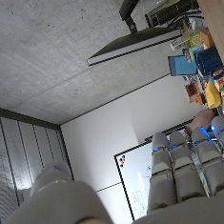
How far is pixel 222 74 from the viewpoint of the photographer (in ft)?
2.376

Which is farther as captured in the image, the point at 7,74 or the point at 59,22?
the point at 7,74

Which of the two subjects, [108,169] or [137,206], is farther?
[108,169]

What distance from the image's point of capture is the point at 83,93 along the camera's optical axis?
2254 mm

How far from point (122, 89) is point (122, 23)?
936 millimetres

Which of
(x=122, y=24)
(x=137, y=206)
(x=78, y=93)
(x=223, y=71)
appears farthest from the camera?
(x=78, y=93)

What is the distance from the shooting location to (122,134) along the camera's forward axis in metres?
2.494

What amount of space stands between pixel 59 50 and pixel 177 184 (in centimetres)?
163.0

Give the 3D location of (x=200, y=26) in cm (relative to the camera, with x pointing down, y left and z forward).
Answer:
(-34.2, -39.5, 94.5)

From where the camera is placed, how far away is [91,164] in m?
2.528

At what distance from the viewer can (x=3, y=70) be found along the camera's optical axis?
1643 millimetres

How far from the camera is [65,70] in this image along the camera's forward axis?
1858 mm

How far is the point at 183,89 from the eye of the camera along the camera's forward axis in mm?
2403

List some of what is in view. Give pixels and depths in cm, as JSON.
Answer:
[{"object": "distant monitor", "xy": [142, 40], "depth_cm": 83.0}]

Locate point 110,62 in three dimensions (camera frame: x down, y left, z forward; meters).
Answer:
(-0.384, 0.003, 1.933)

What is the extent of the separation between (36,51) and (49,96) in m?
0.617

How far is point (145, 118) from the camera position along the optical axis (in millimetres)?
2456

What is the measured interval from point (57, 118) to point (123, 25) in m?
1.416
